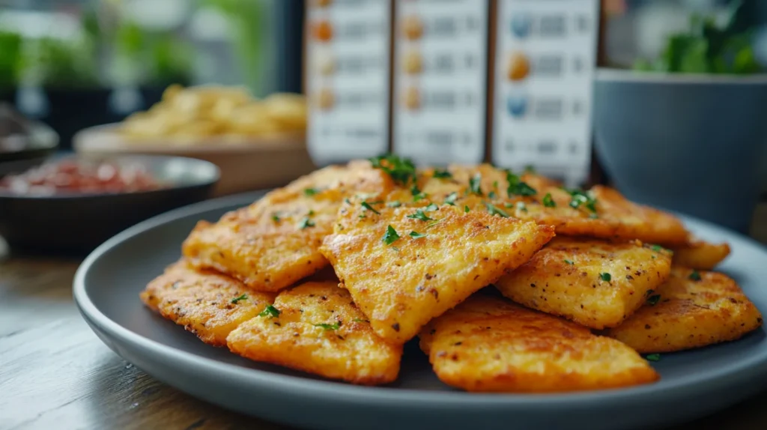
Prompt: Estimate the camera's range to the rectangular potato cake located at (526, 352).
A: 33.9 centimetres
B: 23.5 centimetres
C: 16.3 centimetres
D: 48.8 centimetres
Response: A

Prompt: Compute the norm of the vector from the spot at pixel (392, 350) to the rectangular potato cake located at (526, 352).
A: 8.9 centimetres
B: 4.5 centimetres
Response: B

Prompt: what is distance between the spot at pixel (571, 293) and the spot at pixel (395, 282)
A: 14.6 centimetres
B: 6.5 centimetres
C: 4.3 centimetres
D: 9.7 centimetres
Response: B

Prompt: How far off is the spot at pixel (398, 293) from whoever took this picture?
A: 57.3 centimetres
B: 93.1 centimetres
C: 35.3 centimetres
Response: C

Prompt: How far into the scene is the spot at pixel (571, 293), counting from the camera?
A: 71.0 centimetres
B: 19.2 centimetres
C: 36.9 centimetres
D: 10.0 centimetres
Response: C

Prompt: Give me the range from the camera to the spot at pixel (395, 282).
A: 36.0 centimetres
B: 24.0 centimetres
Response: A

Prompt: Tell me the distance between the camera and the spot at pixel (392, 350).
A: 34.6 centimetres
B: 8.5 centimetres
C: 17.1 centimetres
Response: A

